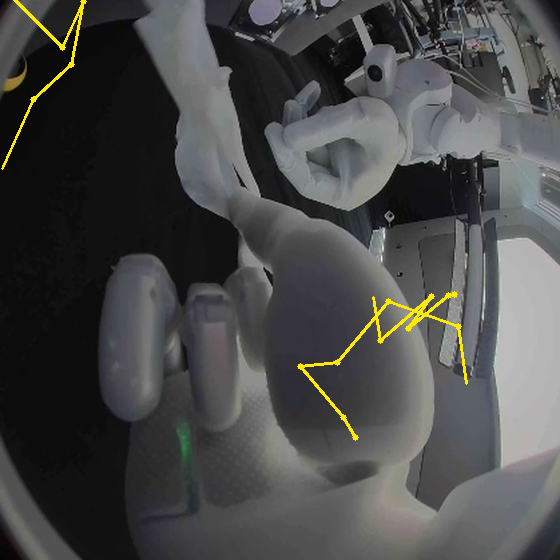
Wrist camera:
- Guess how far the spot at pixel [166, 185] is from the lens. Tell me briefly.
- Roughly 45.2 centimetres from the viewpoint.
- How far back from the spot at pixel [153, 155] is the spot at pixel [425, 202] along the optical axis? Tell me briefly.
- My estimate is 145.3 centimetres.
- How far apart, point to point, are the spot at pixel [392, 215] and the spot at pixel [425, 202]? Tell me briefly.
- Roughly 50.5 centimetres.
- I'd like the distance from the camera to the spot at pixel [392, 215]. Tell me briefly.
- Looks like 218.7 centimetres.
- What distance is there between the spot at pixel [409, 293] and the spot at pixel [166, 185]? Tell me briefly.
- About 183.5 centimetres, straight-line.
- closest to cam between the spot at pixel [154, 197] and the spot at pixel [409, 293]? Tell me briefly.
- Closer: the spot at pixel [154, 197]
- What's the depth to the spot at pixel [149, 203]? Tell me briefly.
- Maybe 41.8 centimetres.
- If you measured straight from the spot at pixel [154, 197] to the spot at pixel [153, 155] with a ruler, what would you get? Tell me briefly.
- The distance is about 10.6 centimetres.
